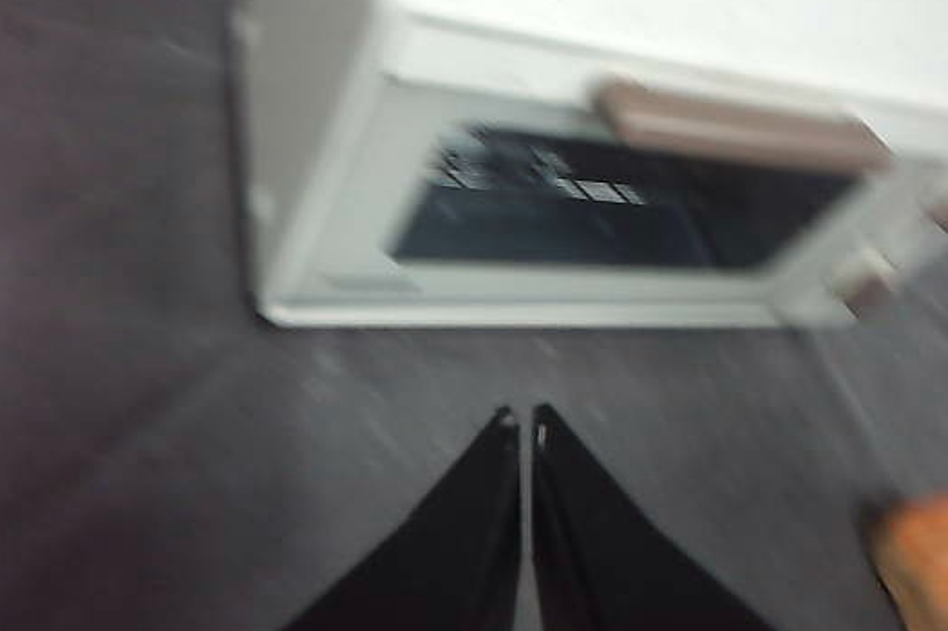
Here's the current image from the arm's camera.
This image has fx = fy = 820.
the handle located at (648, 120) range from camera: 0.277 meters
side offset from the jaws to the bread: Right by 0.214 meters
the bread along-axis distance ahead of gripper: 0.224 meters
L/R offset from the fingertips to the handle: Right by 0.041 meters
